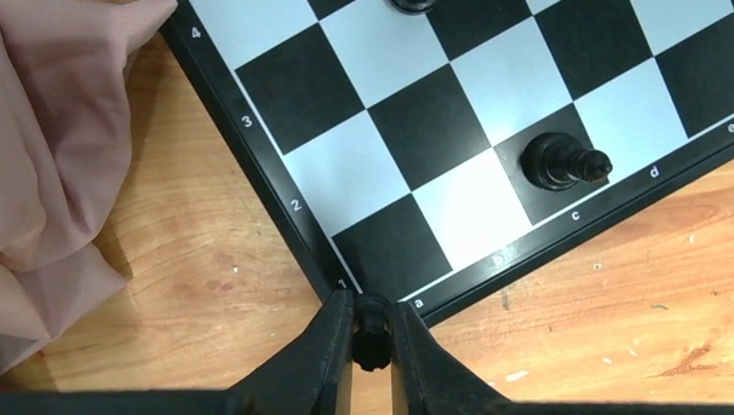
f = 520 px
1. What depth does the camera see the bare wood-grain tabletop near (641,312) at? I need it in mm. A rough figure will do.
207 millimeters.
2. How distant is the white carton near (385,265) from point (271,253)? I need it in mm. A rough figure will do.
The camera can't see the white carton from here.
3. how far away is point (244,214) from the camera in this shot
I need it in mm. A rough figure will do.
194 millimeters.
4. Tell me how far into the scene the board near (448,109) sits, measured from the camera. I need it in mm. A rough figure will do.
178 millimeters.
